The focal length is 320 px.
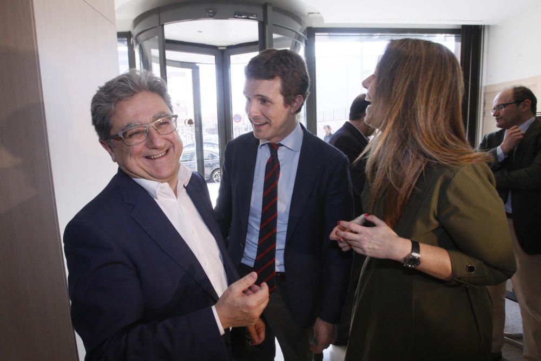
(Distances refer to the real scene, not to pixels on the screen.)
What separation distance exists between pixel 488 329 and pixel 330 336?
0.68 meters

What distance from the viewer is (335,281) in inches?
61.4

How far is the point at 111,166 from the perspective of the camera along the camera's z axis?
2266 mm

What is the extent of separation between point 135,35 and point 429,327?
16.3ft

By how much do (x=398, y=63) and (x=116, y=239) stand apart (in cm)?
117

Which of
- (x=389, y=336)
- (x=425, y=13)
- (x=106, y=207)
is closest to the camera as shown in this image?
(x=106, y=207)

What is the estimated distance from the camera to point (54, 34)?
161 centimetres

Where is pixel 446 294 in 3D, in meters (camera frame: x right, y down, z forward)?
(0.63, 0.41, 1.14)

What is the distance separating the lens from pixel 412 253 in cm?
106

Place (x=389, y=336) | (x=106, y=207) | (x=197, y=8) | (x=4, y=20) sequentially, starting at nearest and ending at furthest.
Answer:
(x=106, y=207)
(x=389, y=336)
(x=4, y=20)
(x=197, y=8)

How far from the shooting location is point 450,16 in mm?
5160

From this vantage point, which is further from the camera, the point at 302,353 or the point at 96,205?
the point at 302,353

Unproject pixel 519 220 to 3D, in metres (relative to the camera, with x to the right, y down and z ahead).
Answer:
(1.94, 0.31, 2.47)

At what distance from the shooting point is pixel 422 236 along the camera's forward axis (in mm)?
1126

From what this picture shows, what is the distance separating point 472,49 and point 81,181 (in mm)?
6725

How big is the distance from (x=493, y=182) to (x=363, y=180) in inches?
53.6

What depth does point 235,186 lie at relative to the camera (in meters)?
1.77

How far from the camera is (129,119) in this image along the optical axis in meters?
1.08

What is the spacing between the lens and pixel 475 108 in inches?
238

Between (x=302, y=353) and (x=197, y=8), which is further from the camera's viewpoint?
(x=197, y=8)

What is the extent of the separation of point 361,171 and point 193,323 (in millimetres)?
1853

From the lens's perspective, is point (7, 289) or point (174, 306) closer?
point (174, 306)

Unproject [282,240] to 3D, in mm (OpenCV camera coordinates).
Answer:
(60, 310, 1633)
